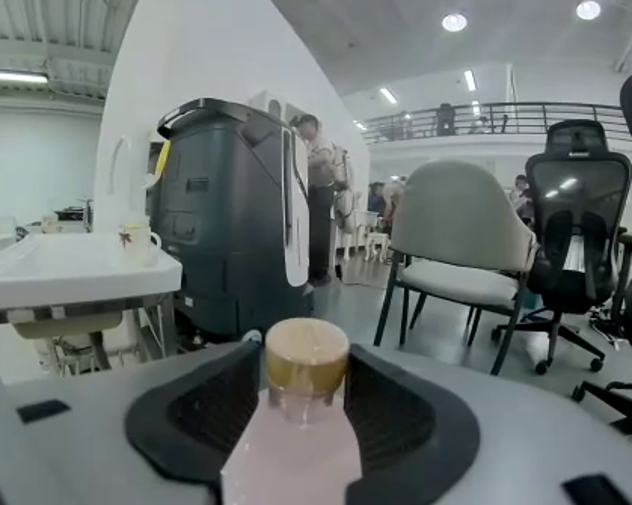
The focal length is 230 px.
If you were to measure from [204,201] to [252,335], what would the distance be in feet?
1.867

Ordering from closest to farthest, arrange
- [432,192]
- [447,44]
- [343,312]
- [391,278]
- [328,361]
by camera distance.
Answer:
[328,361] → [432,192] → [391,278] → [343,312] → [447,44]

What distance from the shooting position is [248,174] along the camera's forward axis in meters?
0.804

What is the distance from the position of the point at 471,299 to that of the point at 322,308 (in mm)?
978

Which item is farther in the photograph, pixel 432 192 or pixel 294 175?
pixel 294 175

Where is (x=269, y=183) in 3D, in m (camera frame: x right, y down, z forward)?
(-0.192, -0.286, 0.896)

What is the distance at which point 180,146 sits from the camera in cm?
80.9

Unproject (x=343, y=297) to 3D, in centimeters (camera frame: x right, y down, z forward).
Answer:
(20.9, 34.8, 172.9)

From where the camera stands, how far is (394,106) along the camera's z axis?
5.243m

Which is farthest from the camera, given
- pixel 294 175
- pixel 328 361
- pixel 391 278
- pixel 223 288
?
pixel 294 175

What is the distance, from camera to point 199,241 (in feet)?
2.552

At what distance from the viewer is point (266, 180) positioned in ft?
2.881

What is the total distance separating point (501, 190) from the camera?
474 mm

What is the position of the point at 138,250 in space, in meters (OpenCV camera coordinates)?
(-0.402, 0.002, 0.432)

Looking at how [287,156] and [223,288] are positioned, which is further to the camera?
[287,156]

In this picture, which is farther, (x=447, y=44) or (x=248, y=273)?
(x=447, y=44)

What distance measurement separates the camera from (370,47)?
4321mm

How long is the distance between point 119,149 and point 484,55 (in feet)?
20.678

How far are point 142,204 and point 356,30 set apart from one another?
614.7 cm

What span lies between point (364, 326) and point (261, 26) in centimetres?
323.3

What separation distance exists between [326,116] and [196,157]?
2788 millimetres

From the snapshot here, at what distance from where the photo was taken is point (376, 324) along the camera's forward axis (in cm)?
130.8

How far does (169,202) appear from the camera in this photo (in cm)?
85.1
